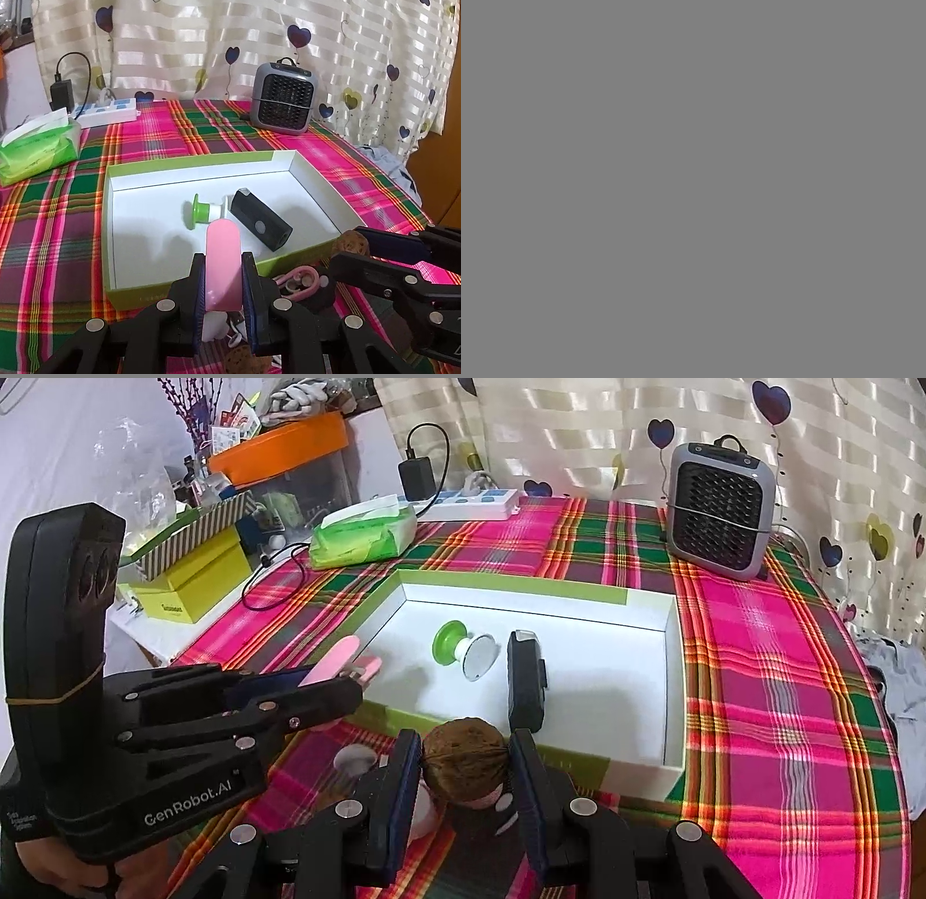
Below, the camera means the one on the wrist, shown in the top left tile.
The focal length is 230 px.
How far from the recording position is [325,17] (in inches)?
17.49

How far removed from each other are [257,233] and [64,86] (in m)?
0.428

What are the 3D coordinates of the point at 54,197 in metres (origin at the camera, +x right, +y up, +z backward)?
(-0.212, -0.010, -0.223)

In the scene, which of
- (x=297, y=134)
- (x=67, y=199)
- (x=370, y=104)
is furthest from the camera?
(x=370, y=104)

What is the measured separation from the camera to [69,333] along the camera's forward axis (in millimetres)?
118

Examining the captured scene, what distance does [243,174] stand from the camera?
0.993ft

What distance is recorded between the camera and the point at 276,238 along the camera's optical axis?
208mm

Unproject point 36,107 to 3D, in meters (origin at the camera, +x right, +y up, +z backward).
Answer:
(-0.468, 0.204, -0.393)

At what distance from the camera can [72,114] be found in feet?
1.190

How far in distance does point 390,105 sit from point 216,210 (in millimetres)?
913

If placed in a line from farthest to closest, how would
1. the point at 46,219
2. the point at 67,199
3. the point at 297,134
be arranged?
the point at 297,134
the point at 67,199
the point at 46,219

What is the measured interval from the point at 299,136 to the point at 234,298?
1.352ft

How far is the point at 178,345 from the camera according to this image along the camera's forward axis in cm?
6.2

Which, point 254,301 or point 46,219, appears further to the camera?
point 46,219

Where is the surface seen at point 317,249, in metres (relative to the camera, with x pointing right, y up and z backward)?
(0.075, -0.053, -0.186)

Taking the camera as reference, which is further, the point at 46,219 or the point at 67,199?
the point at 67,199

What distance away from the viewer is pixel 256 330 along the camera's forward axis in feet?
0.225

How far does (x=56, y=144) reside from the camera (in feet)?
0.835

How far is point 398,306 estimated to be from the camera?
81 millimetres

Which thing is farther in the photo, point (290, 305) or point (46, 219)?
point (46, 219)

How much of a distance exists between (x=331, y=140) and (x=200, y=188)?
0.351m

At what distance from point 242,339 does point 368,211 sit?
9.75 inches
